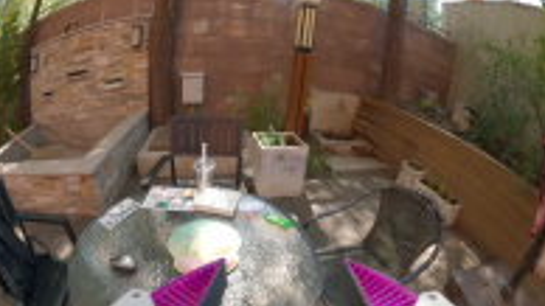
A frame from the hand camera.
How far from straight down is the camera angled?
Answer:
67°
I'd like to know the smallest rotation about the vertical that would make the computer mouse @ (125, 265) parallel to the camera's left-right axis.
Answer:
3°
